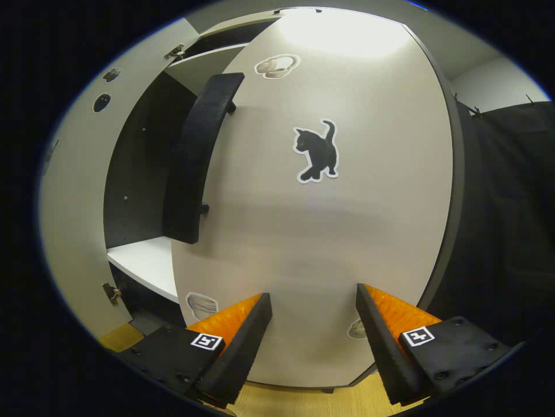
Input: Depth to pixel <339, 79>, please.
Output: 0.119 meters
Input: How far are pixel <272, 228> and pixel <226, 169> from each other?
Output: 0.062 meters
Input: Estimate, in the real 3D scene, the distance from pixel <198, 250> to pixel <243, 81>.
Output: 0.177 meters
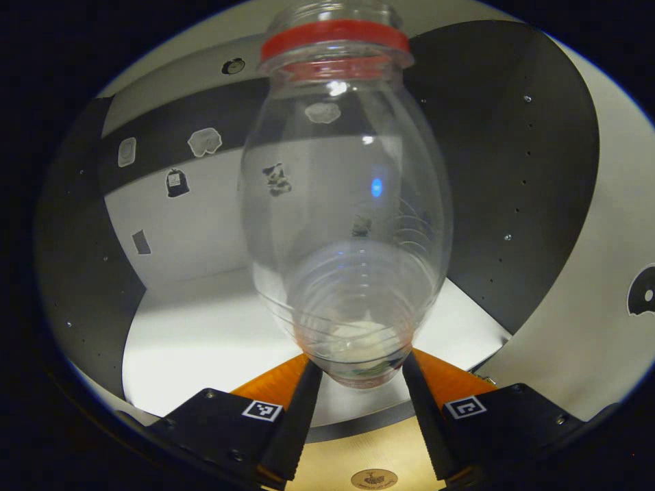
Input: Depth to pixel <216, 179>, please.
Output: 0.256 meters
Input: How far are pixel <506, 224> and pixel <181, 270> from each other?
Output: 0.452 meters
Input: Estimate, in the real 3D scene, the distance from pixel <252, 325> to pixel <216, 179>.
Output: 0.217 meters
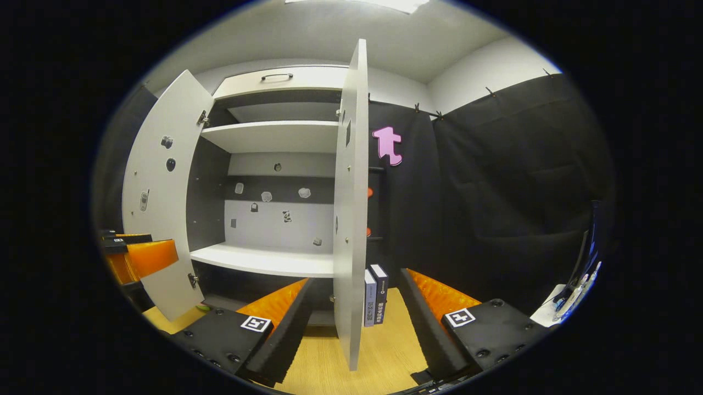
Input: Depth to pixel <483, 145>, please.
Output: 0.714 meters
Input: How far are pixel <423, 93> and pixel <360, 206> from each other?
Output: 2.349 meters
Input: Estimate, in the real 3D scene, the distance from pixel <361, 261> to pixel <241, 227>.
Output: 0.559 meters
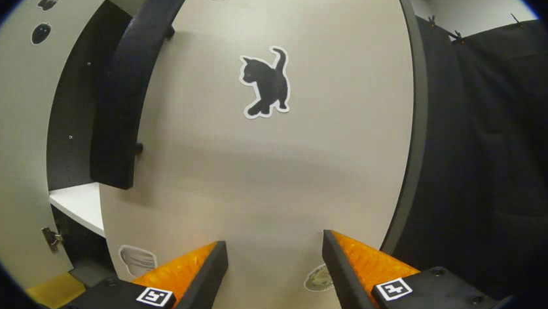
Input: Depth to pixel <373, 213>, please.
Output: 0.145 meters
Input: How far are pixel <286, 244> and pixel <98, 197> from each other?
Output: 0.321 meters
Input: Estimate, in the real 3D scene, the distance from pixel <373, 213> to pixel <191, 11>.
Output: 0.233 meters
